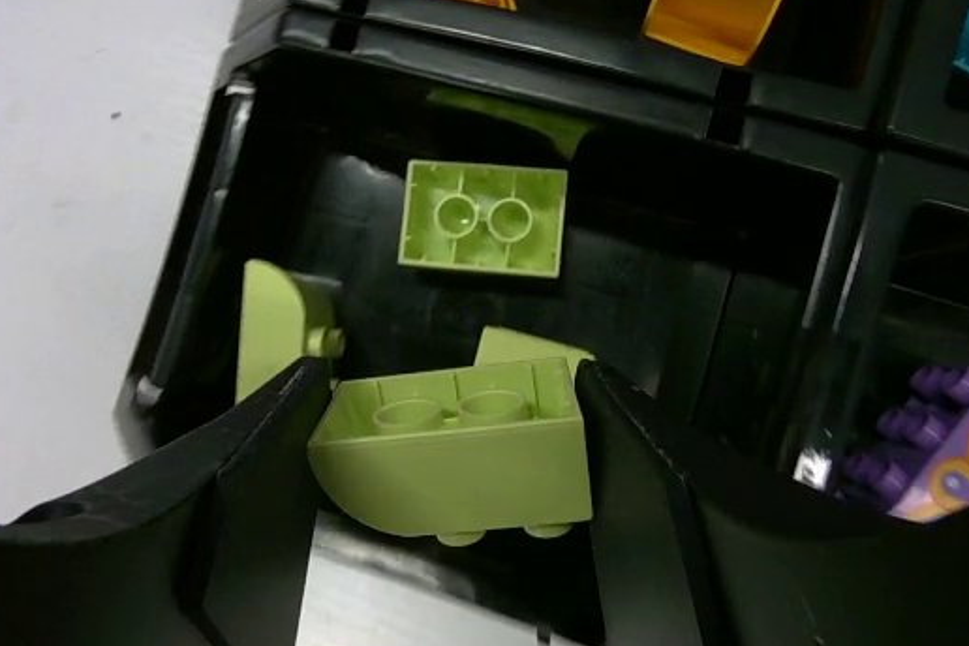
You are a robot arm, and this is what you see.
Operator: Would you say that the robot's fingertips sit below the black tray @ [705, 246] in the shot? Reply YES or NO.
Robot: YES
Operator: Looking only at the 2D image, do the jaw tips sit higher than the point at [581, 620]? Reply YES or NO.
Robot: YES
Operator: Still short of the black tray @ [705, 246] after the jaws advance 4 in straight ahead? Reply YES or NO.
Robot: NO
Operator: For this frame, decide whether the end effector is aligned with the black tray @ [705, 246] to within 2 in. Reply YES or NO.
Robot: NO
